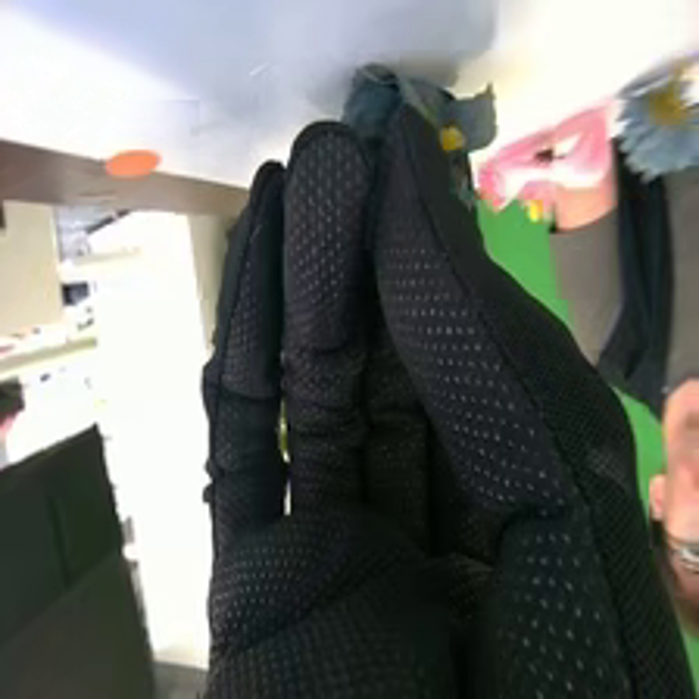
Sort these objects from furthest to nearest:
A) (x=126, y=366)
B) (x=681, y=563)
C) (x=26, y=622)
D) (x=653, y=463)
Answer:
(x=126, y=366) > (x=653, y=463) > (x=681, y=563) > (x=26, y=622)

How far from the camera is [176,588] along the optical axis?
3.316 m

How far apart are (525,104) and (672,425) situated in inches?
31.05

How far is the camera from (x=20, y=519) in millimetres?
557

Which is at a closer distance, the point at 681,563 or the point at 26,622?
the point at 26,622

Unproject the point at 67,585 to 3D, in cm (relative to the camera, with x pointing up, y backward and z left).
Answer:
(-22.8, -59.6, 48.8)

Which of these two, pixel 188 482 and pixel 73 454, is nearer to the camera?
pixel 73 454

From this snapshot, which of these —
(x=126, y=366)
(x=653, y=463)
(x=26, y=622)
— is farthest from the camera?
(x=126, y=366)

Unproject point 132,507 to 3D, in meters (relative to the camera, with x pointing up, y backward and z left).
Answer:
(-0.858, -3.333, 2.099)

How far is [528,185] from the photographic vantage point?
0.225m

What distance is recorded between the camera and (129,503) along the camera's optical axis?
3336 mm

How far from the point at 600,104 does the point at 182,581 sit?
3.790 meters

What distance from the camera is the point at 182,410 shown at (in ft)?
10.119

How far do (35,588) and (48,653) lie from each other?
0.207 ft

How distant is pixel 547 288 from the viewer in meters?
1.209

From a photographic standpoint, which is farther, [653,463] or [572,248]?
[653,463]

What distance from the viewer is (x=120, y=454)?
3286 mm

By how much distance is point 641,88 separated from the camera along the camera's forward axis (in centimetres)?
17.1

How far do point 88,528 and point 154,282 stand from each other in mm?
2718

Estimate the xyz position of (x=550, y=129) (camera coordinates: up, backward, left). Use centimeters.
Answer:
(7.0, -19.9, -11.2)

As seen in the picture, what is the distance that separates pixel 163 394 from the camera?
3107mm

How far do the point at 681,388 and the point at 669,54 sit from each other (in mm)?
733

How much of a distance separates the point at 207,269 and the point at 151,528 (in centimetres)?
152.8
